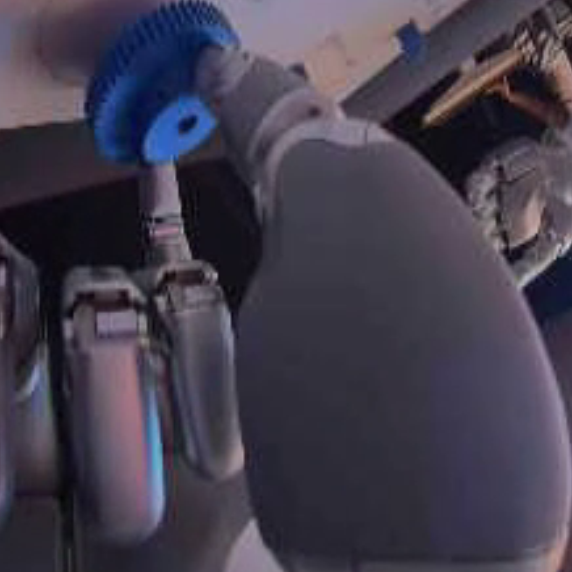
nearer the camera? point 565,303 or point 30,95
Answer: point 30,95
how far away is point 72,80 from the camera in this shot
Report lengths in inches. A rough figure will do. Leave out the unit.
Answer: 4
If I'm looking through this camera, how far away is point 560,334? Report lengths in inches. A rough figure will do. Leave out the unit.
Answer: 92
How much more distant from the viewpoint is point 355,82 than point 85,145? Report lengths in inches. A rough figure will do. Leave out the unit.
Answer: 6
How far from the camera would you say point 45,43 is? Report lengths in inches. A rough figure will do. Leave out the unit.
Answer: 3
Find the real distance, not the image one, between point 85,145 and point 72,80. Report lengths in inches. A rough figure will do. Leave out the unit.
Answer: 3
